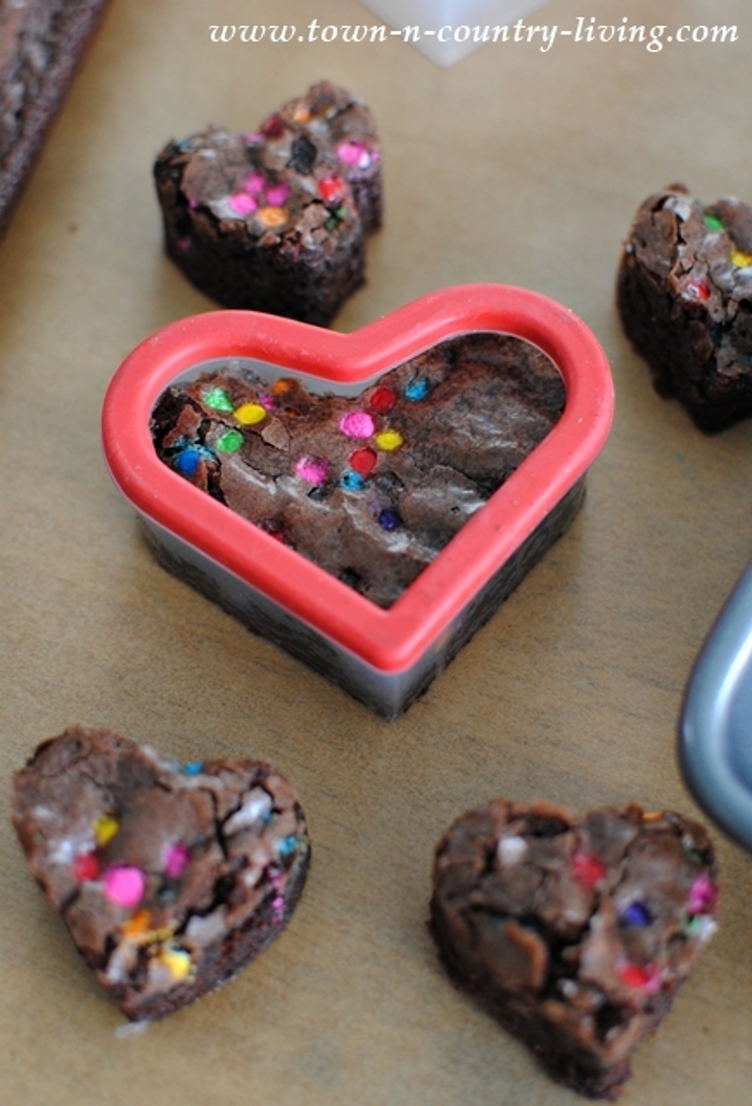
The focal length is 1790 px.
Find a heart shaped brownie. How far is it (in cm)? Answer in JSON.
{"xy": [367, 451], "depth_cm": 26.3}
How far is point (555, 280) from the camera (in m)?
0.306
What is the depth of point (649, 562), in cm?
27.8
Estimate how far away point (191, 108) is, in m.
0.328
